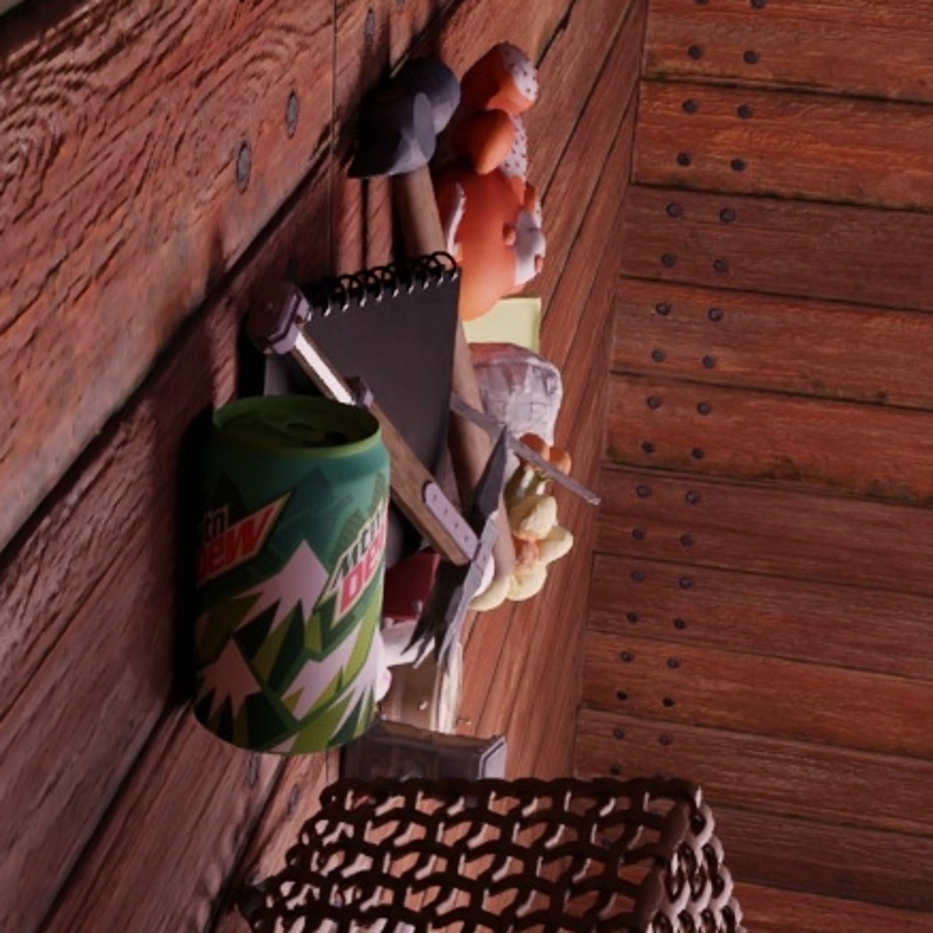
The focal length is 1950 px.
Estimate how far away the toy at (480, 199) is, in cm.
127.1
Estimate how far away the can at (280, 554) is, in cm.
86.4
